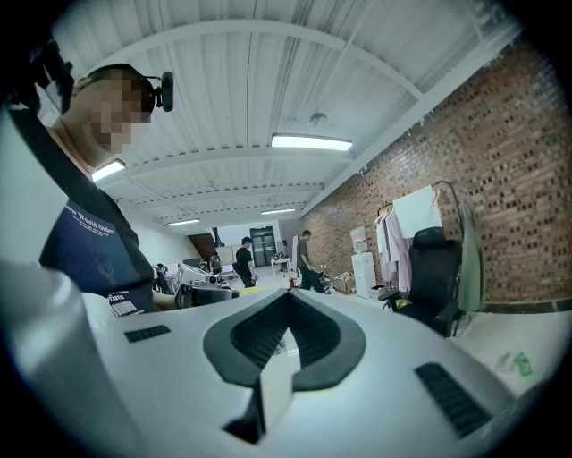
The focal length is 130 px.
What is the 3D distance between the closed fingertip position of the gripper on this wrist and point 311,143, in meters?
1.86

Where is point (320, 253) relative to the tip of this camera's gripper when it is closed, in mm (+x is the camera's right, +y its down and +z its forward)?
(1087, 937, 4274)

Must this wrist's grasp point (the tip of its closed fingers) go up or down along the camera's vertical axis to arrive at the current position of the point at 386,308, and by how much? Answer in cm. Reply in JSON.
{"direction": "down", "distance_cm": 114.1}

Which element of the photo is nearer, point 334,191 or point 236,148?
point 236,148

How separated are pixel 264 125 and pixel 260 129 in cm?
9.0

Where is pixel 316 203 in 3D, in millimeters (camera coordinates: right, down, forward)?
(910, -646, 4189)

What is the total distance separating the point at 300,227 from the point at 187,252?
499.7cm

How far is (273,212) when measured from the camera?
4467mm

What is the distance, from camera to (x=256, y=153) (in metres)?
1.98

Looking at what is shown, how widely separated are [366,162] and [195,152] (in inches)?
116.01

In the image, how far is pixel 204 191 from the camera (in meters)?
3.01

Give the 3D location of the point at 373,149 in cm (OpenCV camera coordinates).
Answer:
(147.3, -128.3, 194.3)

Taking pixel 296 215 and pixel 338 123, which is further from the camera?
pixel 296 215

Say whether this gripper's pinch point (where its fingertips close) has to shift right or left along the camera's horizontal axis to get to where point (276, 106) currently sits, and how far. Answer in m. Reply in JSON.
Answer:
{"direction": "left", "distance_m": 0.135}

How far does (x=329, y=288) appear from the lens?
309.8 cm

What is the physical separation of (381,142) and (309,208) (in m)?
3.12

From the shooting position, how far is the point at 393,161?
1.63 metres

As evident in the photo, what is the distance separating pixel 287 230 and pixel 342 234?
7.455ft

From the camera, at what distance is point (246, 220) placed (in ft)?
15.23

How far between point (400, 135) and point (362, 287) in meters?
2.57

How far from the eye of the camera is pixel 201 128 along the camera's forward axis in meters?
1.40

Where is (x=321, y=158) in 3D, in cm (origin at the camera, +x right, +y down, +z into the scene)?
(61.2, -120.0, 231.2)

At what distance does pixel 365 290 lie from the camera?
207.6 centimetres

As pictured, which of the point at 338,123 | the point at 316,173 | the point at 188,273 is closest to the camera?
the point at 188,273

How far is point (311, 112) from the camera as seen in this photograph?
1497 millimetres

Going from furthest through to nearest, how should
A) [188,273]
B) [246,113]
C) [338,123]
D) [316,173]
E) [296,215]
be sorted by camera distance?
[296,215]
[316,173]
[338,123]
[246,113]
[188,273]
